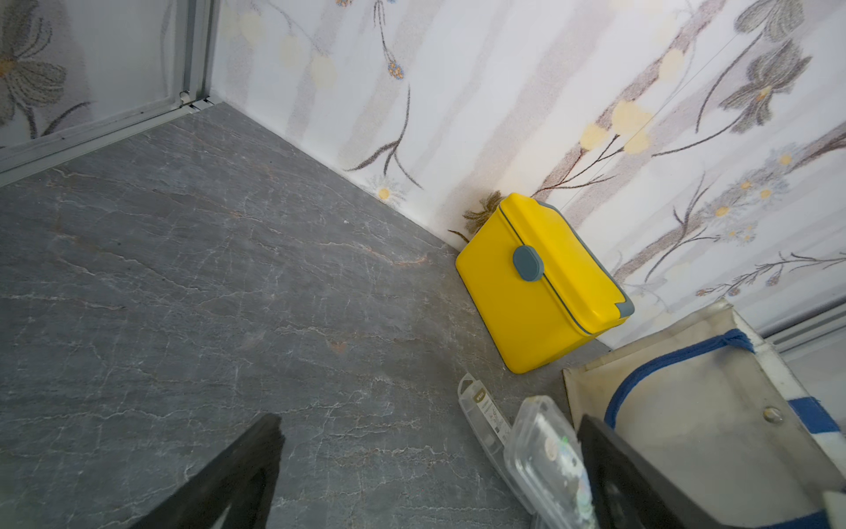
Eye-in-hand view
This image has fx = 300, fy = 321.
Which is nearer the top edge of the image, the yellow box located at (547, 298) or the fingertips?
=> the yellow box located at (547, 298)
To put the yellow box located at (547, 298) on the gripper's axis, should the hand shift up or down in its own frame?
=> down
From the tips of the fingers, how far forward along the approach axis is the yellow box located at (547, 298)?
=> about 25.1 centimeters
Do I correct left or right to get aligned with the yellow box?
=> right
